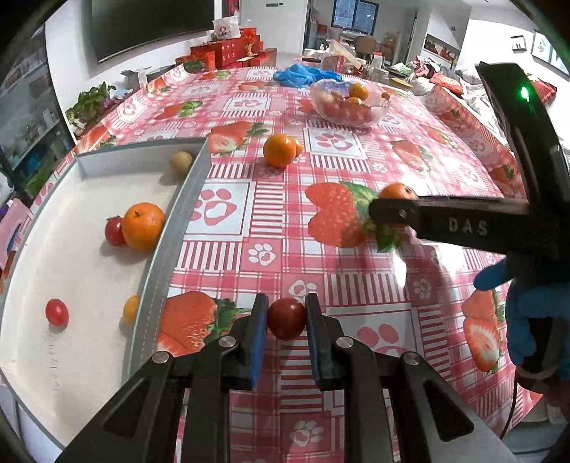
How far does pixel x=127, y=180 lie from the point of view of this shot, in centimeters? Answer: 19 cm.
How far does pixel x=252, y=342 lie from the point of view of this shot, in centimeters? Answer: 7 cm.
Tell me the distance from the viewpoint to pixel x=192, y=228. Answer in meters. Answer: 0.17 m.
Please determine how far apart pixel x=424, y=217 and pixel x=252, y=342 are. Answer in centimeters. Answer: 10 cm.
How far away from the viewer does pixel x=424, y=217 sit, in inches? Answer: 4 in.
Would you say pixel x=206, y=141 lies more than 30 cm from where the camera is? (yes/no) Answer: No.
